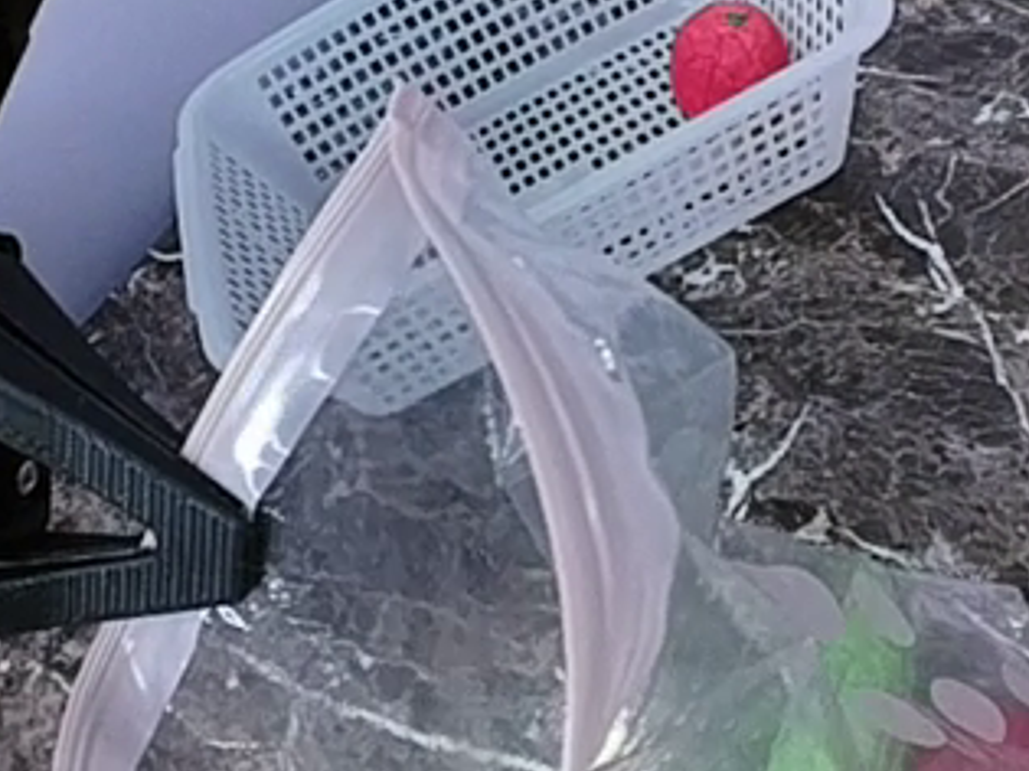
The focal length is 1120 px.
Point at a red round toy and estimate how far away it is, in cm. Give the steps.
Location: (726, 50)
Endpoints: (673, 79), (772, 21)
Apparent span = √((772 - 673)² + (79 - 21)²) = 115 px
Real span ≈ 6.0 cm
Distance = focal length × real span / apparent span = 1120 × 6.0 / 115 = 58.4 cm
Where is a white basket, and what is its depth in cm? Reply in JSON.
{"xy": [537, 17], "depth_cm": 67.4}
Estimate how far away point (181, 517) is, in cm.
16.2
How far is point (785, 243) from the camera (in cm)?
54.1
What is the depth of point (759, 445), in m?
0.472
